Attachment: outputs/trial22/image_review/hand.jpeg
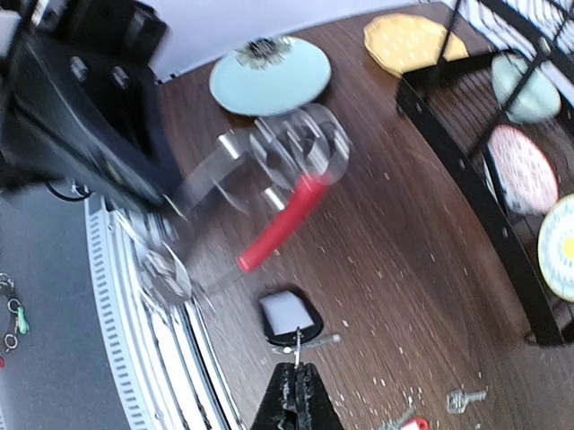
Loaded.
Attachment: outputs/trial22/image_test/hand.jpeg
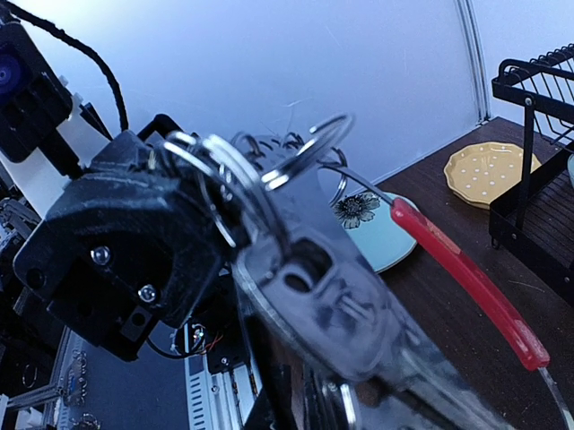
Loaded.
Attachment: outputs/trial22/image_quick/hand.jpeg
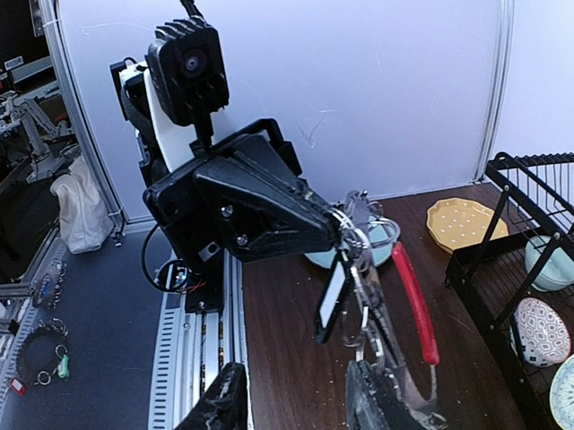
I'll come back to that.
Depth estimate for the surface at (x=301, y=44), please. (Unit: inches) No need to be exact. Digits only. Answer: 22
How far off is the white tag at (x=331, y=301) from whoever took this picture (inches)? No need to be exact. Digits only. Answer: 5
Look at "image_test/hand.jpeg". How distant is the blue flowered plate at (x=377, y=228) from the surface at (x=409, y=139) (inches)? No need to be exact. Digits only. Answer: 11
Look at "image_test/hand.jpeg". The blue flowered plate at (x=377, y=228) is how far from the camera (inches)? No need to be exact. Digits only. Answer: 20
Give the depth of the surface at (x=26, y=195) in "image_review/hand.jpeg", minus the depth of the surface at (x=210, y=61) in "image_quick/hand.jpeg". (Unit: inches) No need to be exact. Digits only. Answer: 13
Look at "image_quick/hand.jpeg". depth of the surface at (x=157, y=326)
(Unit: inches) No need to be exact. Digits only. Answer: 19
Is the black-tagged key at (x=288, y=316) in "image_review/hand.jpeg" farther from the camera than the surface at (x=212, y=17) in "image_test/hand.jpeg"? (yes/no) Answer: no
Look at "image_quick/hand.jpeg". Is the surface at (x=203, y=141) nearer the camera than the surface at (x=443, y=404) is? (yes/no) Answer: yes
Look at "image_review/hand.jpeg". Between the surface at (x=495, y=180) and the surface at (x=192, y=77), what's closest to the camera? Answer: surface at (x=495, y=180)
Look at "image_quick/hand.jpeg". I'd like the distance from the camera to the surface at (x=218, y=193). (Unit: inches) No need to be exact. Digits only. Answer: 6
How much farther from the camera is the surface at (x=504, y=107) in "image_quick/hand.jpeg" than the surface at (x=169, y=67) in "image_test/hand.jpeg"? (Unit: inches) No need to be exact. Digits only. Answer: 7
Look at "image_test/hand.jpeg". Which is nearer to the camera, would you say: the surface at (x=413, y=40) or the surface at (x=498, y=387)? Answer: surface at (x=498, y=387)
